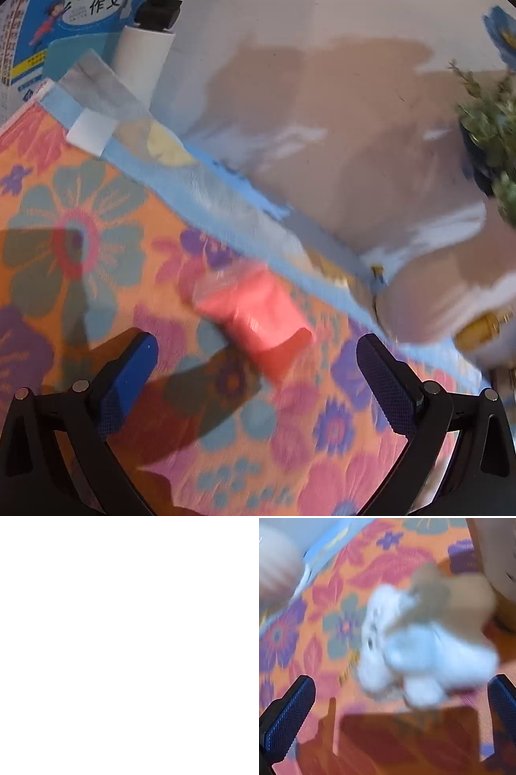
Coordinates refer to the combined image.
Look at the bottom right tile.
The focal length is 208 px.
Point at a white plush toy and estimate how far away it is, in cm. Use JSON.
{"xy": [418, 648], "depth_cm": 9.8}
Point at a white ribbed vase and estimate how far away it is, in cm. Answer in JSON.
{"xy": [264, 561], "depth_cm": 19.9}
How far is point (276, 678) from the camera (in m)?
0.197
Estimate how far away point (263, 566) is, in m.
0.200
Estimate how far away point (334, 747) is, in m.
0.132
